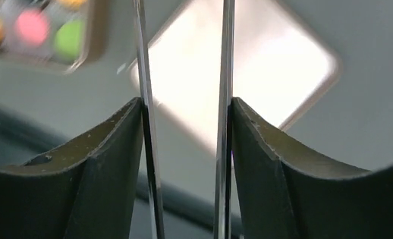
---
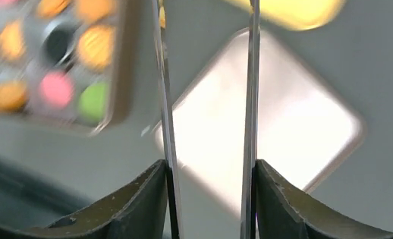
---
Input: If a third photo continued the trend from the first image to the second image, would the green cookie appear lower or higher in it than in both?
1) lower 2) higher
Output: 1
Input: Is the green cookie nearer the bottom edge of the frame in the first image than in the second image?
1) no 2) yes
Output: 1
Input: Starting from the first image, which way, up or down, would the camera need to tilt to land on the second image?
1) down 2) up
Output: 2
